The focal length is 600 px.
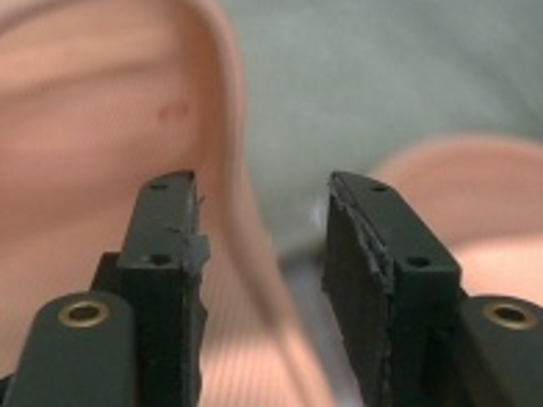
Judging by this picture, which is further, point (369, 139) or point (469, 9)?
point (469, 9)

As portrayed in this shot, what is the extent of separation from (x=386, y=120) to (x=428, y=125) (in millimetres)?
16

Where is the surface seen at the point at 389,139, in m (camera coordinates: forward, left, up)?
(0.238, -0.045, 0.024)

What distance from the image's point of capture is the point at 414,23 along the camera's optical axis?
28.8 centimetres

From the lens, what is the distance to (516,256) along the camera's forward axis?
13.7cm

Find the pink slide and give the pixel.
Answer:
(54, 161)

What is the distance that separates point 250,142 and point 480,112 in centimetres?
9.7

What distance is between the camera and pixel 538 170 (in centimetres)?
18.7

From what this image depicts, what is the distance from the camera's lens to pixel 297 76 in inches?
10.07

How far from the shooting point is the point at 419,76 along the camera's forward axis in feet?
0.867

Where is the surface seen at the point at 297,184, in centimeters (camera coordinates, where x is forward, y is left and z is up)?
(21.9, -0.9, 0.7)

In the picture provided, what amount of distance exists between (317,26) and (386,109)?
58mm

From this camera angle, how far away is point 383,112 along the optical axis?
24.8cm

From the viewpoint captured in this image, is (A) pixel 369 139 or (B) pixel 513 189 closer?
(B) pixel 513 189

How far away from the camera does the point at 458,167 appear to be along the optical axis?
18.4cm

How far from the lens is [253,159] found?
22.4cm

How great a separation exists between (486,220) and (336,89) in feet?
0.299
